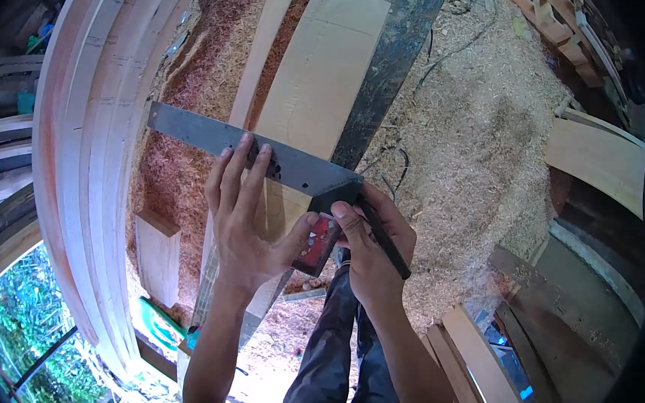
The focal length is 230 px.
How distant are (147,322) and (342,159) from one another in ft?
6.081

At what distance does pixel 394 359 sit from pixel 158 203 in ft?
2.971

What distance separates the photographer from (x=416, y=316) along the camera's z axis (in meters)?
0.935

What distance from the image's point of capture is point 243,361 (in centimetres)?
130.7

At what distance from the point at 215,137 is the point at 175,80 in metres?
0.683

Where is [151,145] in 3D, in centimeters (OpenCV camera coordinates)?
(-63.2, -21.2, 67.9)

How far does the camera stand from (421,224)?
0.843 m

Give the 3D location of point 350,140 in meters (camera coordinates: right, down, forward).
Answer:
(0.033, -0.068, 0.257)

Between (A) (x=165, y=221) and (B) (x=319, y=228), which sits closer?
(B) (x=319, y=228)

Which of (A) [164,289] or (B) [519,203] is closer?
(B) [519,203]

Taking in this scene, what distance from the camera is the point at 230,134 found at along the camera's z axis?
0.767 ft

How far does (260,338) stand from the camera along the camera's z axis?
1198mm

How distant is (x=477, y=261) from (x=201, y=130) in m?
1.031

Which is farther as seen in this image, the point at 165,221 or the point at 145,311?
the point at 145,311

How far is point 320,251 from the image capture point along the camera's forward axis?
0.251 meters

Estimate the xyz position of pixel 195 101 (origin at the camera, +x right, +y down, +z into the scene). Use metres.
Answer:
(-0.417, -0.337, 0.640)

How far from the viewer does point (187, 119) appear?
238 mm

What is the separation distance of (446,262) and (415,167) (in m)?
0.413

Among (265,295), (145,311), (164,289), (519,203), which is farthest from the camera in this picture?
(145,311)

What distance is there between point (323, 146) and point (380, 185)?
623 mm

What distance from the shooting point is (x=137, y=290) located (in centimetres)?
135.7

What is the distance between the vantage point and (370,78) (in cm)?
23.3

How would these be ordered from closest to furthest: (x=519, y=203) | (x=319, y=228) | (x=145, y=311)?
(x=319, y=228), (x=519, y=203), (x=145, y=311)
